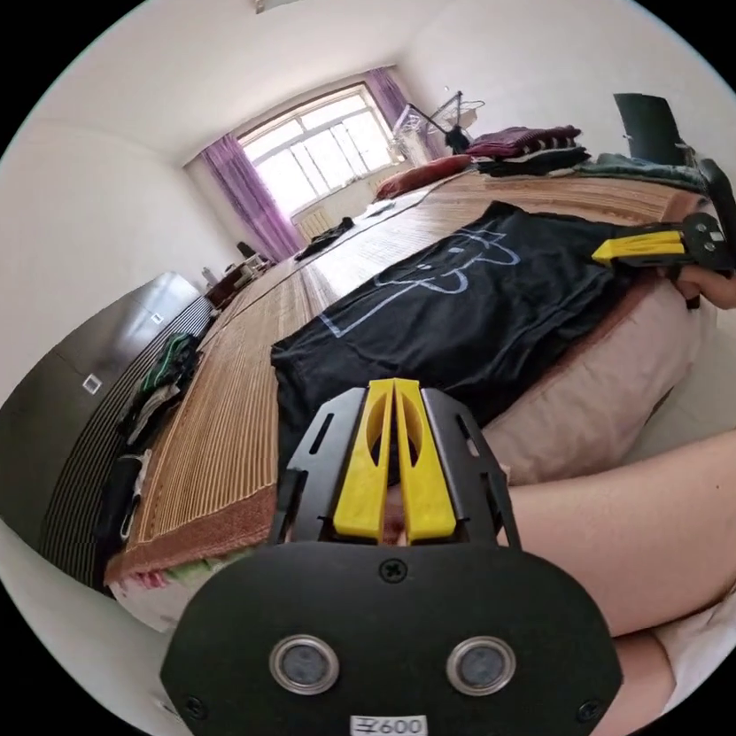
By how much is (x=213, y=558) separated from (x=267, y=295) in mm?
1352

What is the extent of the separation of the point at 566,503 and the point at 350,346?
1.379 ft

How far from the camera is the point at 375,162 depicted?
4282 millimetres

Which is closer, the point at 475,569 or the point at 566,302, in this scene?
the point at 475,569

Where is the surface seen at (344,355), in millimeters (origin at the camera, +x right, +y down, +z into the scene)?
(-45, -24, 470)

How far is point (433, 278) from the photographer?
530mm

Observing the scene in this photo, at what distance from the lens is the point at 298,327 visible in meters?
0.747

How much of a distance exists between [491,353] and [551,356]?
0.076 m

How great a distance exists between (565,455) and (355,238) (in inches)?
56.30

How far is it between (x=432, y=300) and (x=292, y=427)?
0.338 meters

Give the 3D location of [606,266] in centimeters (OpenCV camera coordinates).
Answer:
(41.1, -18.8, 29.2)

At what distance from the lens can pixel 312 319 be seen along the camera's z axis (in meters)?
0.697

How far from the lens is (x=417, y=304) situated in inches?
18.58

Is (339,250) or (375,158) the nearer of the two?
(339,250)

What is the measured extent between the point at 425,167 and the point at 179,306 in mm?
2609

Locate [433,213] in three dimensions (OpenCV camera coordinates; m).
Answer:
(0.287, -0.717, 1.016)

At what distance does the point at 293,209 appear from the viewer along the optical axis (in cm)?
447.1

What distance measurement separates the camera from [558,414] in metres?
0.234

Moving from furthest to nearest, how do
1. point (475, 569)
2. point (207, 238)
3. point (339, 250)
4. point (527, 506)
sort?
point (207, 238)
point (339, 250)
point (527, 506)
point (475, 569)

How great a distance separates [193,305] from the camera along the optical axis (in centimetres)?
233.7

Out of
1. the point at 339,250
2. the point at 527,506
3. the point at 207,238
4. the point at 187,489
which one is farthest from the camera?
the point at 207,238

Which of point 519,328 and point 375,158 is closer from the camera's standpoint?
point 519,328

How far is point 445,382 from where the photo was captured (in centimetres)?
29.8
